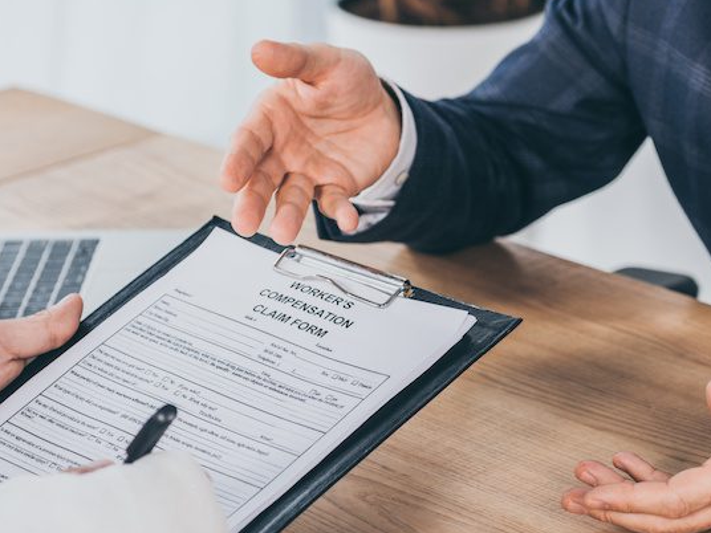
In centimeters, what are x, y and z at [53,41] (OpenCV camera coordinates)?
(-70, -53, 309)

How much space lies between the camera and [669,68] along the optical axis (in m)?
1.38

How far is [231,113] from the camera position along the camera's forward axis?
11.7 feet

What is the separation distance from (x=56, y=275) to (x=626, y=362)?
0.52 meters

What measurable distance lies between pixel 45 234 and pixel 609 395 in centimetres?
58

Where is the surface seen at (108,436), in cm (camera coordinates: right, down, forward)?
(-16, 11, 87)

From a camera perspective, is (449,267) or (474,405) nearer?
(474,405)

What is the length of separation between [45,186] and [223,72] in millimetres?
2101

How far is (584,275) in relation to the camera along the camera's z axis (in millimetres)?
1279

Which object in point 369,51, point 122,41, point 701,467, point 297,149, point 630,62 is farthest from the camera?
point 122,41

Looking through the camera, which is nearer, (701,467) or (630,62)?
(701,467)

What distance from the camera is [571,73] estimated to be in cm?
144

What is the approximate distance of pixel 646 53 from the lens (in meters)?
1.41

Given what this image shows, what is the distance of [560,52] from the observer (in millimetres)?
1450

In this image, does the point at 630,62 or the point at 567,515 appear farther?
the point at 630,62

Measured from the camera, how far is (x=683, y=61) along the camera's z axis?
1.37 m

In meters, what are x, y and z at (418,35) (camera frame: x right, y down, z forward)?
(0.12, -0.45, 2.60)

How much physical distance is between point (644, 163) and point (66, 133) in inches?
65.3

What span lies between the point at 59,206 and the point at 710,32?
2.25ft

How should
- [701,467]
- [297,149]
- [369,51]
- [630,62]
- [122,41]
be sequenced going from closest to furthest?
1. [701,467]
2. [297,149]
3. [630,62]
4. [369,51]
5. [122,41]

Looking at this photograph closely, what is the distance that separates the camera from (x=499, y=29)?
8.71ft

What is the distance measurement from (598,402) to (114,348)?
381mm

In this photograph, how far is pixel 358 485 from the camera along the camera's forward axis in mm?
949
